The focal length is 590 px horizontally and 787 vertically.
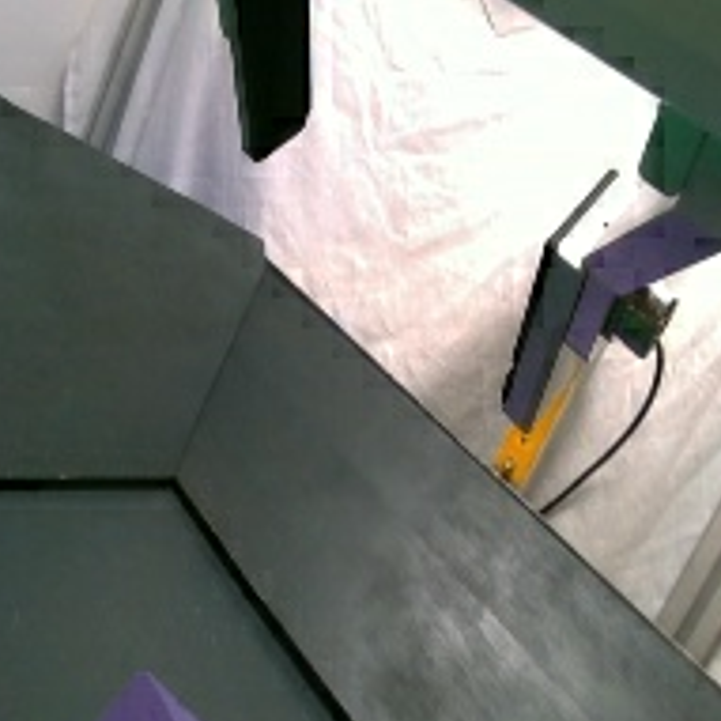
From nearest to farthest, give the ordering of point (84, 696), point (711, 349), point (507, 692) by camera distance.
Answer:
point (84, 696) → point (507, 692) → point (711, 349)

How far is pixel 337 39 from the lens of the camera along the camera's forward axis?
2.552 feet

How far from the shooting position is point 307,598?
1.483 feet

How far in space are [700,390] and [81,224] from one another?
541mm

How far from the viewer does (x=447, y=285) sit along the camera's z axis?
0.664 m

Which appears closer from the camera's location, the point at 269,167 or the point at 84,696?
the point at 84,696

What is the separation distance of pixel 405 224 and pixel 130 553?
0.418m

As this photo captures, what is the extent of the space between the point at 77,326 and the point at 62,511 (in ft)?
0.347

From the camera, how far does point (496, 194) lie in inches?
25.83

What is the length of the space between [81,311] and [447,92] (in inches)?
17.92

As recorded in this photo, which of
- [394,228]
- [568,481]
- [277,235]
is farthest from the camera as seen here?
[277,235]

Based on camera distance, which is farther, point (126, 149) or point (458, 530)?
point (126, 149)

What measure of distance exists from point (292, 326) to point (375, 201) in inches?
7.35

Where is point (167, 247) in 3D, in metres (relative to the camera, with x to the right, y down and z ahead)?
(-0.175, -0.077, 0.534)

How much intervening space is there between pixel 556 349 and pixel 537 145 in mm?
539

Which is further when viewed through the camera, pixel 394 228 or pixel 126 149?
pixel 126 149

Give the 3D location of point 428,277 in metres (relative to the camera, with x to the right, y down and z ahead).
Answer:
(0.077, -0.071, 0.674)

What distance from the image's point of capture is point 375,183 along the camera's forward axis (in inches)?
28.38

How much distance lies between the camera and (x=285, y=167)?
2.581ft

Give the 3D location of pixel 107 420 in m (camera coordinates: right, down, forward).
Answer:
(-0.198, 0.035, 0.458)

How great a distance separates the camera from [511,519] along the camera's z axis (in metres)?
0.491

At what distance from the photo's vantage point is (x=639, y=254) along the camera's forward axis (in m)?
0.130

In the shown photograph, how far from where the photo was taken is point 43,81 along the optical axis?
0.920m
